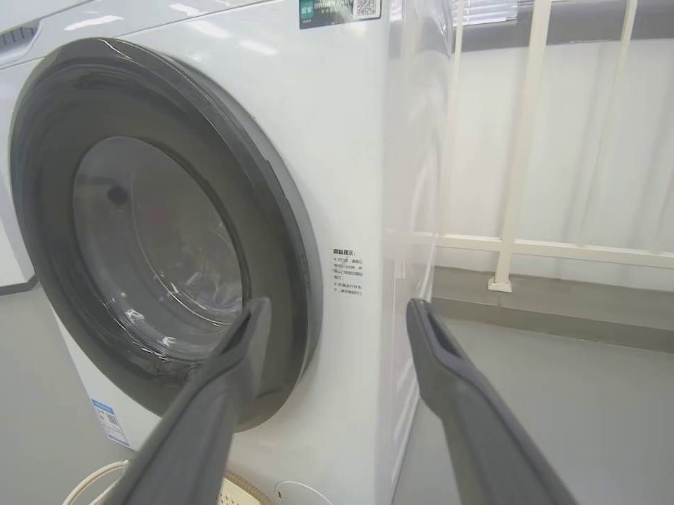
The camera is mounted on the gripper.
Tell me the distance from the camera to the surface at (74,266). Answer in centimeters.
49.1 centimetres
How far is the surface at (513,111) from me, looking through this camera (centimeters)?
115.0 centimetres
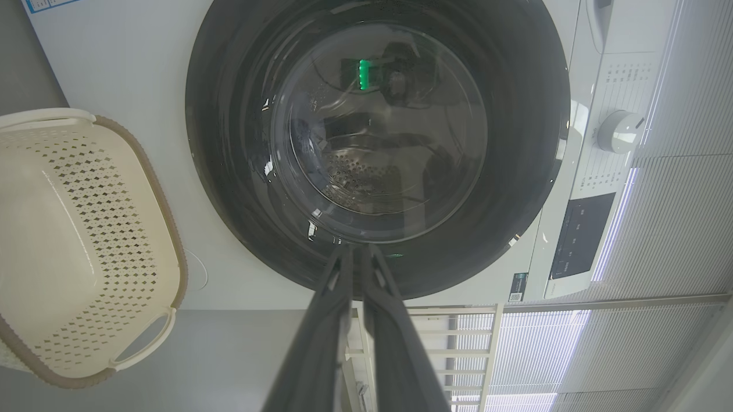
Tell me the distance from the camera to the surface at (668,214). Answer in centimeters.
61.1 centimetres
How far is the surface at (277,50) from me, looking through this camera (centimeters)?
33.9 centimetres
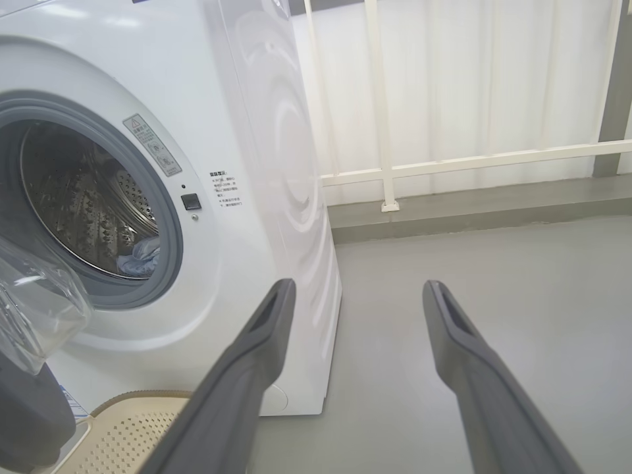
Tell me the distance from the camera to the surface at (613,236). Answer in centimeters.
97.7 centimetres
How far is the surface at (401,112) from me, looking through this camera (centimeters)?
132.2 centimetres
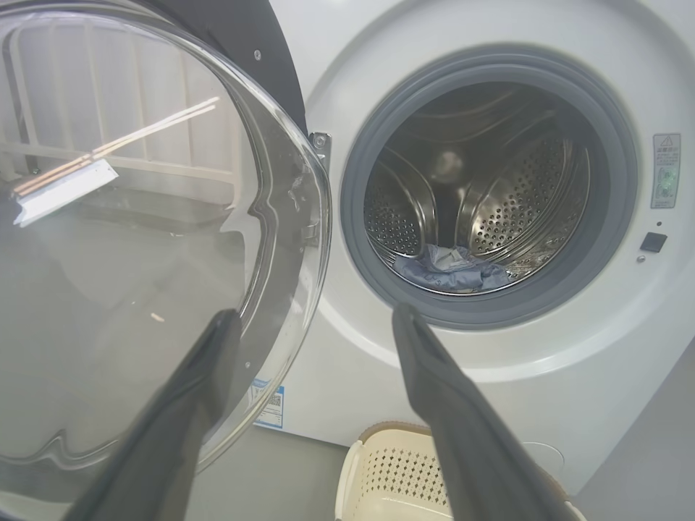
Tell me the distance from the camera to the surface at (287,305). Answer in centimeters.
31.7 centimetres
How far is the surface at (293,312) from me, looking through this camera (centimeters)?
31.0 centimetres
